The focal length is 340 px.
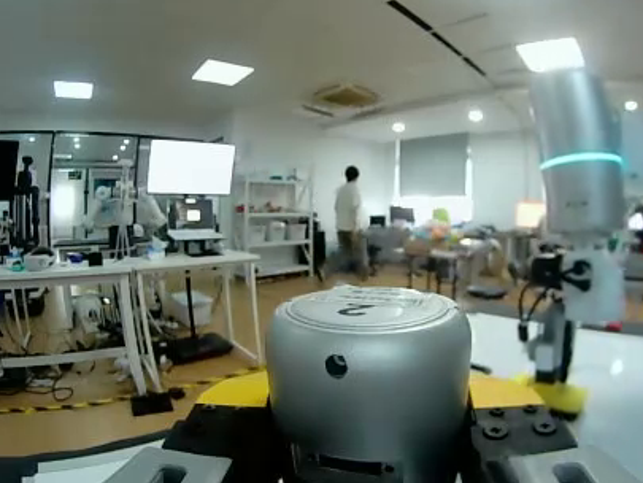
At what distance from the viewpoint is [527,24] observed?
198.3 cm

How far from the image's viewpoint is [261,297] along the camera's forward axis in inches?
155.75

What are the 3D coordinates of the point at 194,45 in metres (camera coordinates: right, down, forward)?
(-1.356, -1.919, 2.797)

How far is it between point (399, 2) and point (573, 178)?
2.56 metres

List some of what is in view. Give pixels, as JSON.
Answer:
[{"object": "probe", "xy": [369, 442]}]

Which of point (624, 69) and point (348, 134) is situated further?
point (348, 134)

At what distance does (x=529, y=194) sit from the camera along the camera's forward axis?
14.501 feet

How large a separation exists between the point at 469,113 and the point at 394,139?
192.8 cm

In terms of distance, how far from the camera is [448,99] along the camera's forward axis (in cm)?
393.1

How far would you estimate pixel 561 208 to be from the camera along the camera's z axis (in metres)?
0.28

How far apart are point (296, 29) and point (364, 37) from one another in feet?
2.10

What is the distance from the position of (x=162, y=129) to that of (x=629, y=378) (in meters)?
6.40

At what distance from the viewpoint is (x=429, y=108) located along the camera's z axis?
13.866ft

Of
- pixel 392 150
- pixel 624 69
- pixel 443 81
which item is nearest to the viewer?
pixel 624 69

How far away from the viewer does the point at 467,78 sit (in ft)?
11.06

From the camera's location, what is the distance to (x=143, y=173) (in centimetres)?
522.1

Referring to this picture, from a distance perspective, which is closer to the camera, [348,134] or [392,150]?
[348,134]

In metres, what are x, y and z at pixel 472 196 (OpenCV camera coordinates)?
(2.439, -0.738, 5.052)
